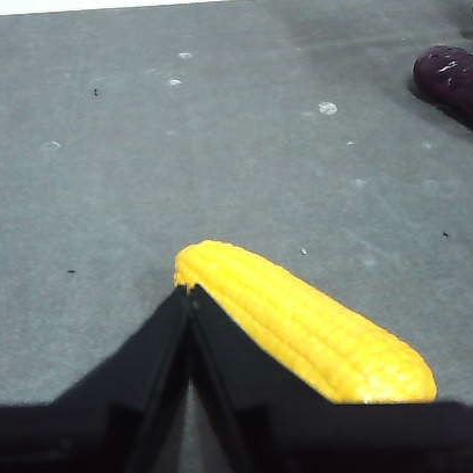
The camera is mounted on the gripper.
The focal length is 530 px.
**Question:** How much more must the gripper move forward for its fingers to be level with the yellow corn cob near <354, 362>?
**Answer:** 52 millimetres

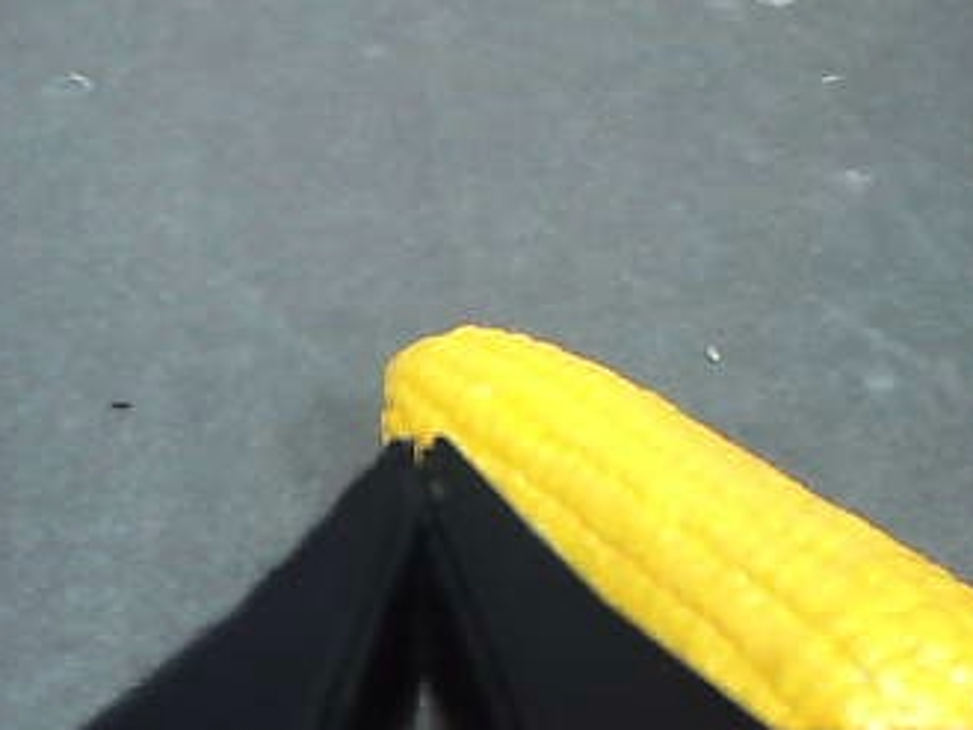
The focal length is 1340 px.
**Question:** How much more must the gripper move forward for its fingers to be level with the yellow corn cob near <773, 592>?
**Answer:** 61 millimetres

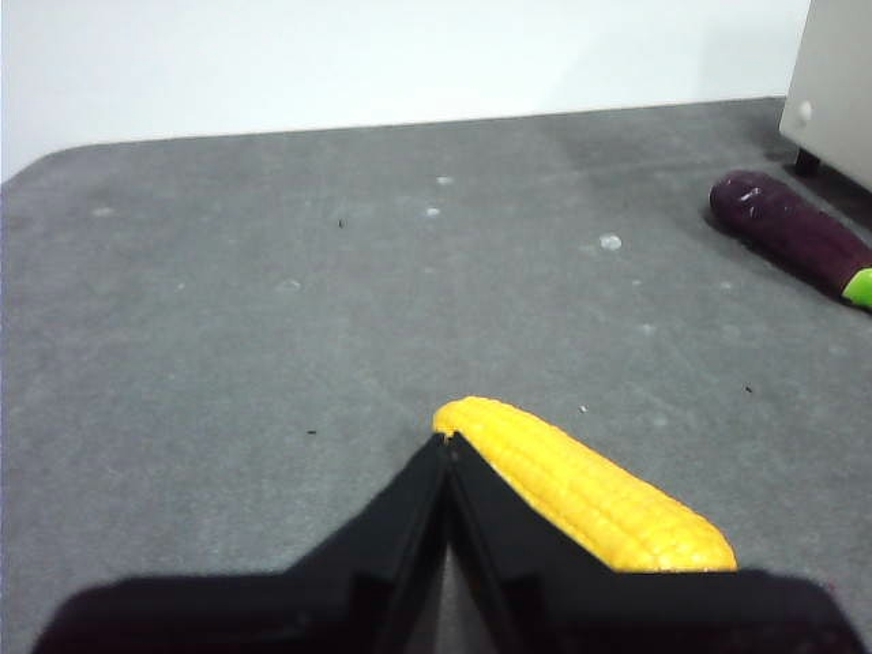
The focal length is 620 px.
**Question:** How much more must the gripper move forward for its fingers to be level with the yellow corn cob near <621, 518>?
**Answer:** 60 millimetres

